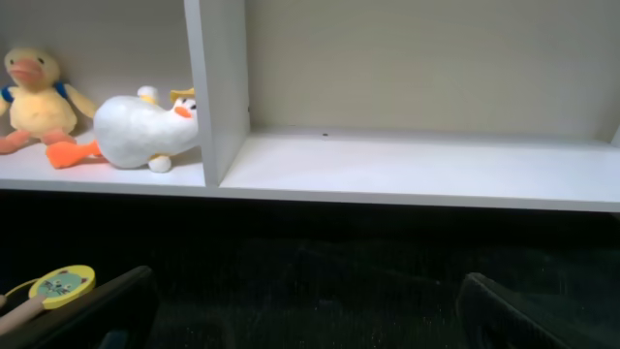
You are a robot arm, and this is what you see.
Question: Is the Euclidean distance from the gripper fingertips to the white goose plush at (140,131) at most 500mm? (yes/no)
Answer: Yes.

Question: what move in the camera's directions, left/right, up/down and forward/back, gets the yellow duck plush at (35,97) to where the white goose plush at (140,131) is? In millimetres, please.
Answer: right 156, down 49, back 55

